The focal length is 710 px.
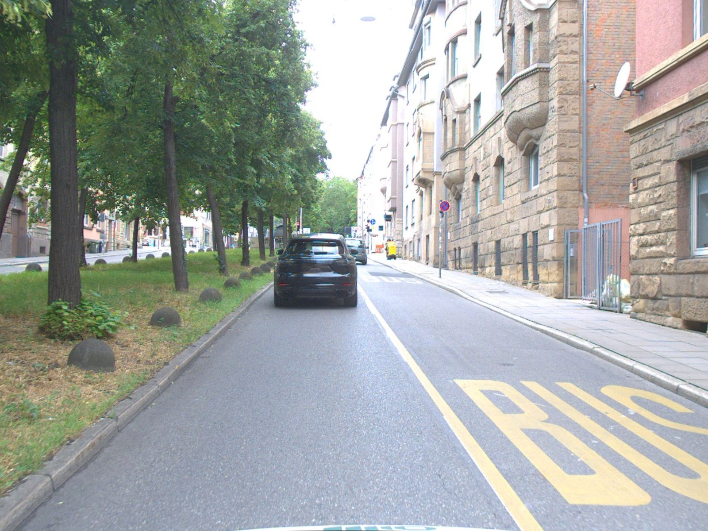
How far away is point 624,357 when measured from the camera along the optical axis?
32.7 ft

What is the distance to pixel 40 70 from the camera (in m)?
10.4

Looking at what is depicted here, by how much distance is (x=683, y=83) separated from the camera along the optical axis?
13.3 meters

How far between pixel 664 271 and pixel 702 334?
1.92 metres

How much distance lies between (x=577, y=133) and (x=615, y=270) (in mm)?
4804

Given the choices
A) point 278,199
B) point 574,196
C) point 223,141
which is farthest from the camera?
point 278,199

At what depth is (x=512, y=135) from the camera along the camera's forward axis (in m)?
23.5

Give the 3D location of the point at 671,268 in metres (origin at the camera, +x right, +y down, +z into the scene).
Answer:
(5.97, 0.06, 13.53)

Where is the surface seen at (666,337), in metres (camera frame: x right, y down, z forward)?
(5.04, 1.11, 11.61)

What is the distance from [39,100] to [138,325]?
8.42 metres

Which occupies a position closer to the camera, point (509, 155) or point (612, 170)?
point (612, 170)

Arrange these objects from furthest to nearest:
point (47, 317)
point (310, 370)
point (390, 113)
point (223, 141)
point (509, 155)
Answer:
point (390, 113) → point (509, 155) → point (223, 141) → point (47, 317) → point (310, 370)

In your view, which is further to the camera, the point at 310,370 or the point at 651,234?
the point at 651,234

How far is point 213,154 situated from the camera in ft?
70.2

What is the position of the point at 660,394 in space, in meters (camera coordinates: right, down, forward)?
(3.43, 1.37, 8.06)

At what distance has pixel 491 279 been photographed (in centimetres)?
2634

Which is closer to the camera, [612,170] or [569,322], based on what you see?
[569,322]

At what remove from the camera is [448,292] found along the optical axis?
22.0 metres

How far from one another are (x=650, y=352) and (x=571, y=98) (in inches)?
453

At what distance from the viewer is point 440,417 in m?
6.52

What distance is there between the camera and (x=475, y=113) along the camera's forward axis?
3161 cm

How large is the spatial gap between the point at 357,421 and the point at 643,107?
11335 mm

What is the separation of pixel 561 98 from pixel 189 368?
14.9 meters
